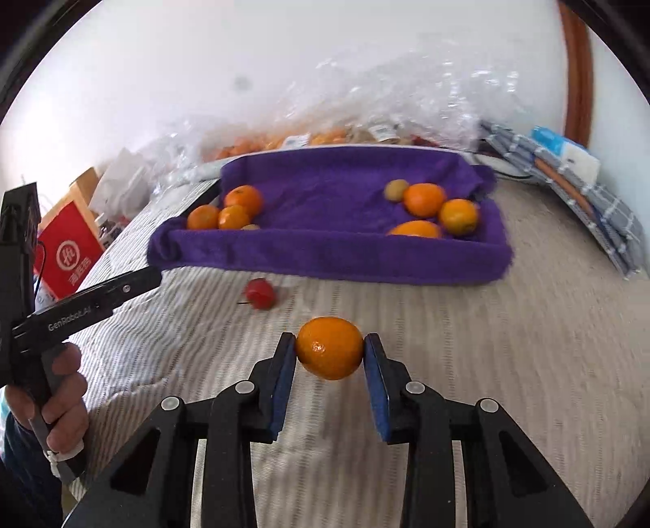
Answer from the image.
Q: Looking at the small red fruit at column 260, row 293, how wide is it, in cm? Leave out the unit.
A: 2.7
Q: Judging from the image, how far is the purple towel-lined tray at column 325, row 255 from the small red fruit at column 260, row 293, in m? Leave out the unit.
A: 0.055
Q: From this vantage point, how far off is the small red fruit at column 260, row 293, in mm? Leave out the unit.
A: 177
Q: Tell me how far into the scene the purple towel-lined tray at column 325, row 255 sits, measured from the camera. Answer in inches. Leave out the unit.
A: 7.3
